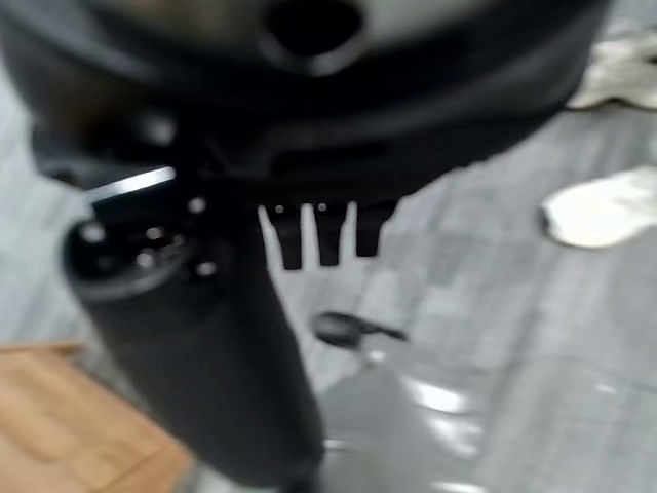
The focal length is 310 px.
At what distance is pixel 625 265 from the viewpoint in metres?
0.56

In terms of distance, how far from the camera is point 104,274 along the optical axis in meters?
0.06

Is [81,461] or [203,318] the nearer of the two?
[203,318]

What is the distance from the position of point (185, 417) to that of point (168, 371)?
0.02 m

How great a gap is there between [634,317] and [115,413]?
928mm

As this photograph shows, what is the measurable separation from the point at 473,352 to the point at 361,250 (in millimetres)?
565

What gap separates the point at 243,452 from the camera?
3.67 inches

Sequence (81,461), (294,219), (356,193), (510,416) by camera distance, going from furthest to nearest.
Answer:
(510,416), (81,461), (294,219), (356,193)

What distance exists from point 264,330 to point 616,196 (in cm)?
75.1

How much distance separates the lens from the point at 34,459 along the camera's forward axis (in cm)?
37.8

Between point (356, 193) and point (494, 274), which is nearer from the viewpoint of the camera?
point (356, 193)

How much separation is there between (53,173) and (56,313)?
37.72 inches

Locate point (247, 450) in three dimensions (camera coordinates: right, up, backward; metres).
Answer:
(-0.024, -0.058, -0.093)

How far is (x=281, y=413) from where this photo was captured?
0.09m

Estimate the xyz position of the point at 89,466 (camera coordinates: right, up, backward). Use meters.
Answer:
(-0.316, -0.279, -0.408)

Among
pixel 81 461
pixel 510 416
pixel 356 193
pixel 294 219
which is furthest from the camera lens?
pixel 510 416

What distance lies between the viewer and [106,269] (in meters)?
0.06

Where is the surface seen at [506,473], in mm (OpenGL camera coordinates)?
(325, -393, -561)

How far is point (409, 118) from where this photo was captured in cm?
5.4

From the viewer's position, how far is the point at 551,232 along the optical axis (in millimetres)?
590

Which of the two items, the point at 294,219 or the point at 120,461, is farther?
the point at 120,461

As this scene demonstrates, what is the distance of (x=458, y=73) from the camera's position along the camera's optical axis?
0.05 metres

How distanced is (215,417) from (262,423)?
1.4 centimetres
